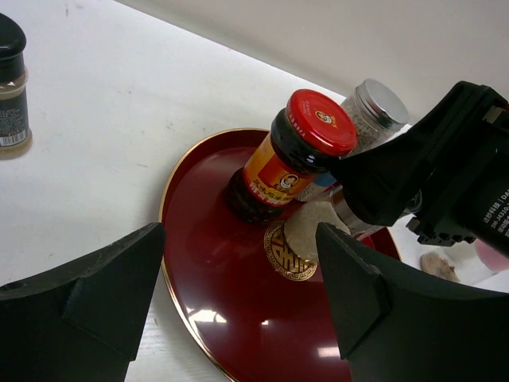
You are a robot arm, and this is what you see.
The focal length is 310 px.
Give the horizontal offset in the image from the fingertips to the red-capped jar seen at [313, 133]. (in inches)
About 2 in right.

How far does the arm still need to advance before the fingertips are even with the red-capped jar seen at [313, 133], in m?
0.10 m.

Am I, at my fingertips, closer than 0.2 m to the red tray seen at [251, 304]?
yes

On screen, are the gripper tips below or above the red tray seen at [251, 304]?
The gripper tips appear above the red tray seen at [251, 304] in the photo.

